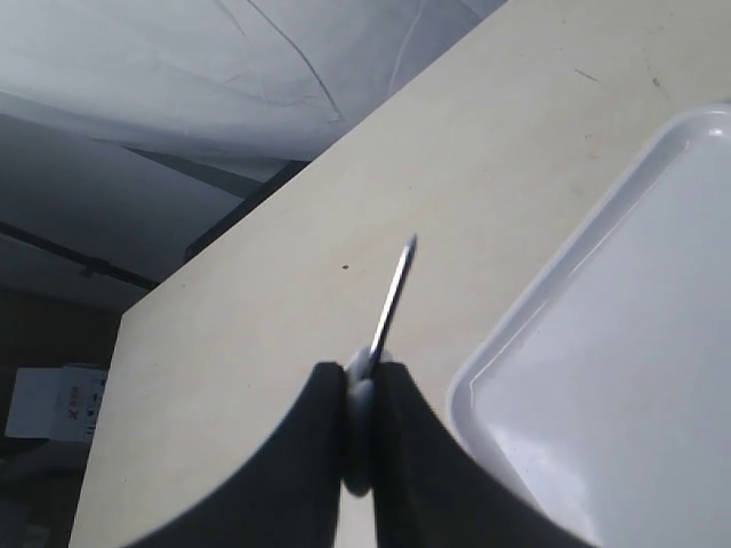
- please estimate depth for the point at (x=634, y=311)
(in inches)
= 13.0
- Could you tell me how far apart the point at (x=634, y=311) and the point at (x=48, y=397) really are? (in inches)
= 67.7
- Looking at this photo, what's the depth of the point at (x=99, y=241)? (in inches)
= 57.3
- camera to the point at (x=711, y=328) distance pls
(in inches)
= 11.7
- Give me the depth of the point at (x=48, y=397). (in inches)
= 64.1
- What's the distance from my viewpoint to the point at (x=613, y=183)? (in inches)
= 14.3
